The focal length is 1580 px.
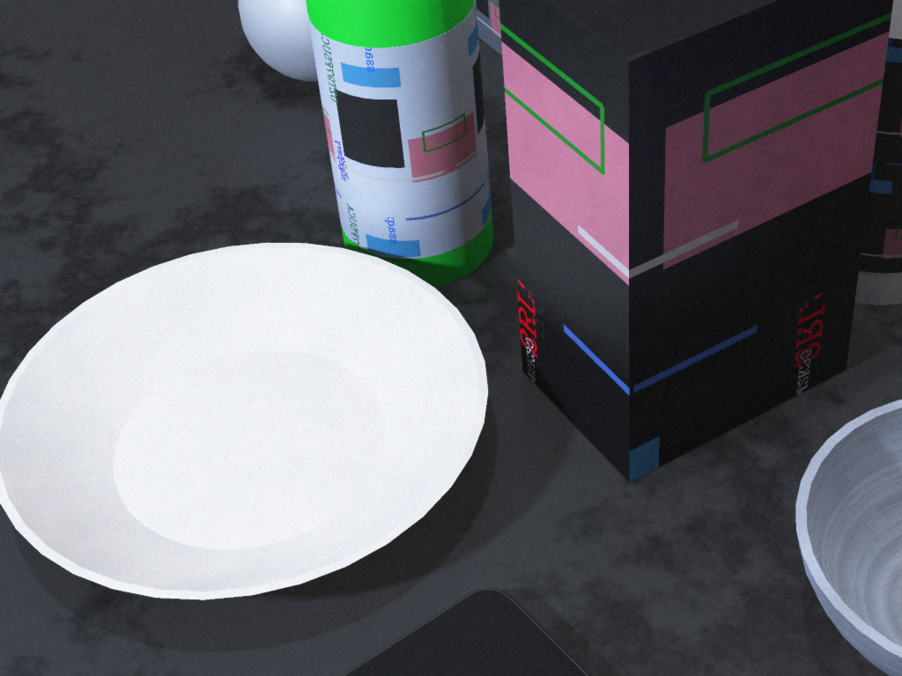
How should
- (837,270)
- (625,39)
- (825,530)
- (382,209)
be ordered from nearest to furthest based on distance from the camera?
(625,39), (825,530), (837,270), (382,209)

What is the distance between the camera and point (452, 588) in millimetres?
485

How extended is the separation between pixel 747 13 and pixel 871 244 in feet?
0.515

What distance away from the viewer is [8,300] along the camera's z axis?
1.981ft

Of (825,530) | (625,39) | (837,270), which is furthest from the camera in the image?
(837,270)

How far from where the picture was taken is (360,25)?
0.515 meters

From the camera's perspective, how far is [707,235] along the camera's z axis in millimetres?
459

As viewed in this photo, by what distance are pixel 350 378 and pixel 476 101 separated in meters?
0.107

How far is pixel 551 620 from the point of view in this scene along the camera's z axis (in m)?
0.473

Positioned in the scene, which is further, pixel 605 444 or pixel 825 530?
pixel 605 444

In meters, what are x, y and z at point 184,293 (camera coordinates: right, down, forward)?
(-0.096, -0.016, 0.571)

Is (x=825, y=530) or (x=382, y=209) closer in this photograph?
(x=825, y=530)

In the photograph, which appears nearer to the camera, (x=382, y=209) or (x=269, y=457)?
(x=269, y=457)

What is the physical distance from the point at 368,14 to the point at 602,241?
0.387 feet

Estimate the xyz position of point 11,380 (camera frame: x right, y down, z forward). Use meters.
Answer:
(-0.149, 0.014, 0.534)

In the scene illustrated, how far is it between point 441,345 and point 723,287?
0.106m

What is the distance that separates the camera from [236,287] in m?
0.573

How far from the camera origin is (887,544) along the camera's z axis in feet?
1.562

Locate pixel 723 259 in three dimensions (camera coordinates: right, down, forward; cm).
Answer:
(8.1, -2.3, 47.0)

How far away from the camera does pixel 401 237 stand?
0.573 meters

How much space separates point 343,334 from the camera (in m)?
0.562

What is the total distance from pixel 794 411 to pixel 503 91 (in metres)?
0.222
